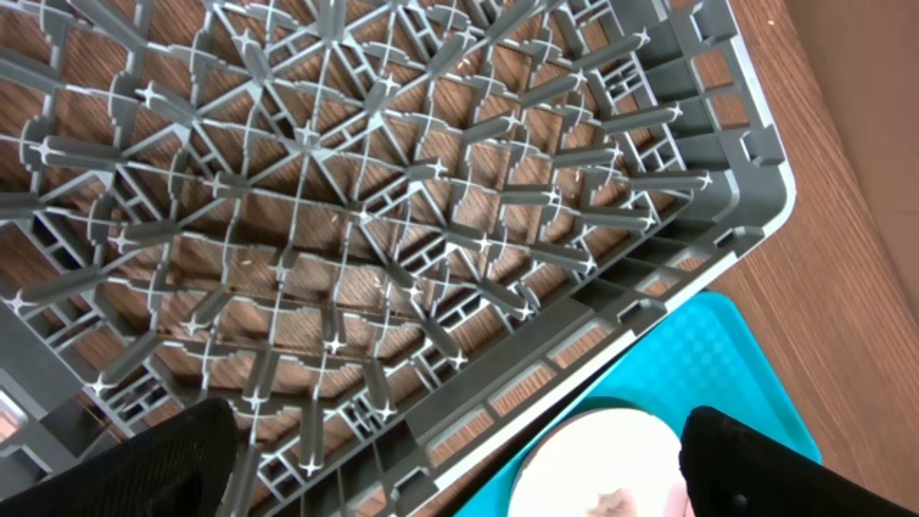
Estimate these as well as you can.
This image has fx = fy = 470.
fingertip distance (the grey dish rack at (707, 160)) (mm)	366
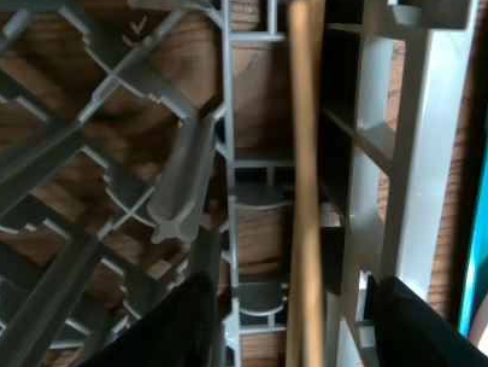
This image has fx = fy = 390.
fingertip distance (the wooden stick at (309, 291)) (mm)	54
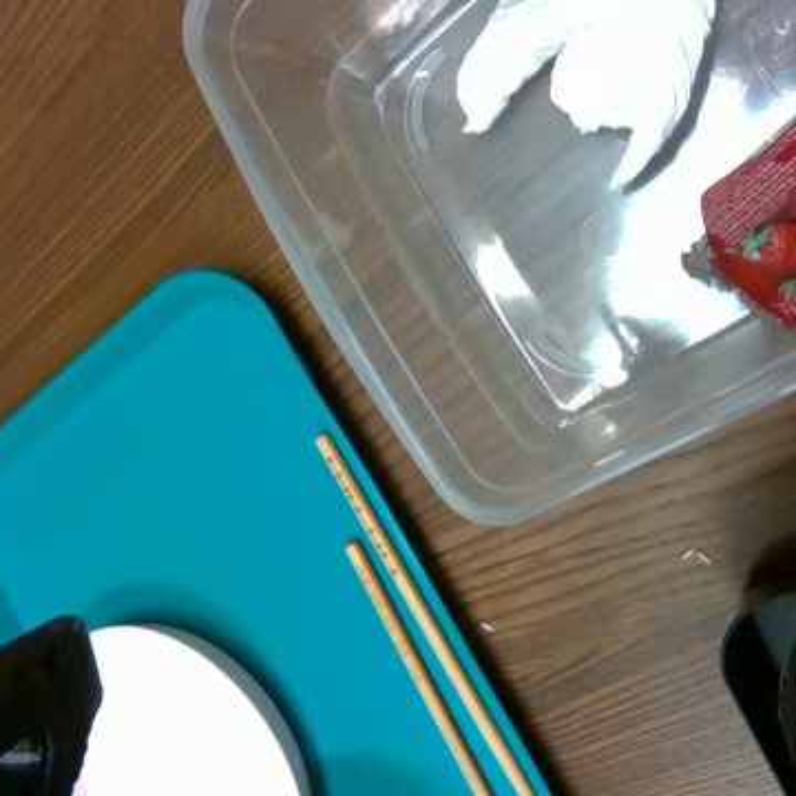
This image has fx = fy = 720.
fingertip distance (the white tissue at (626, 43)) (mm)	220
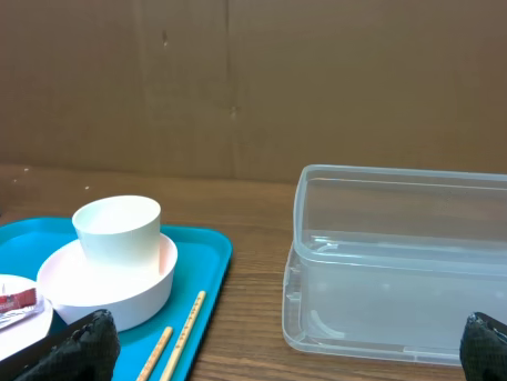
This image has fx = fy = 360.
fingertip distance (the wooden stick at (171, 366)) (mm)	236
